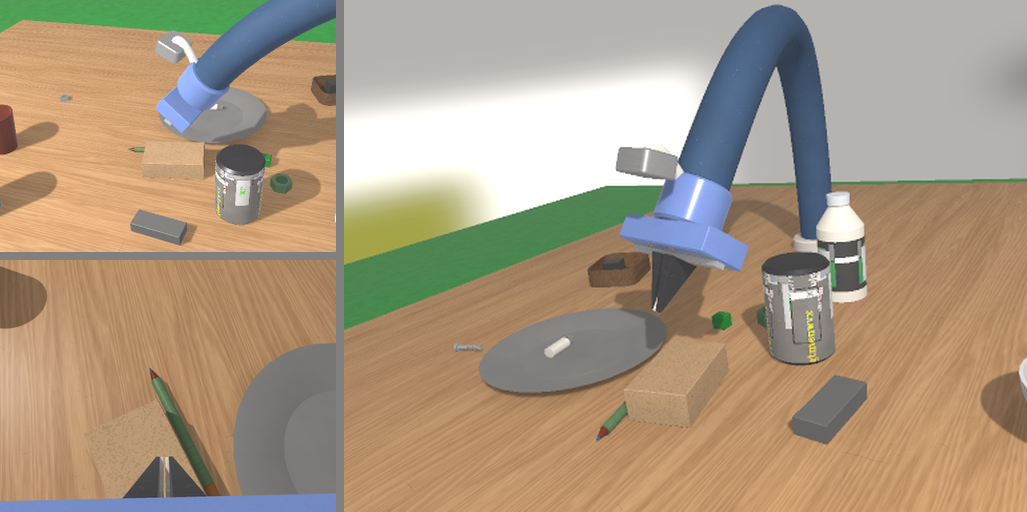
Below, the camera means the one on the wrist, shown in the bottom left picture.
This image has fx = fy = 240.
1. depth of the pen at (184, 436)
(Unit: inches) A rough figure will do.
9 in
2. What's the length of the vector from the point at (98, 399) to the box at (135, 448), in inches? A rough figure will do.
3 in
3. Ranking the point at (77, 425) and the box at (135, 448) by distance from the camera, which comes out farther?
the point at (77, 425)
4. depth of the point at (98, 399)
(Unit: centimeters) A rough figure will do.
24 cm
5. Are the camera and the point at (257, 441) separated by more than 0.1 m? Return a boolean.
true
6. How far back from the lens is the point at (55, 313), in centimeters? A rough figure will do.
28 cm
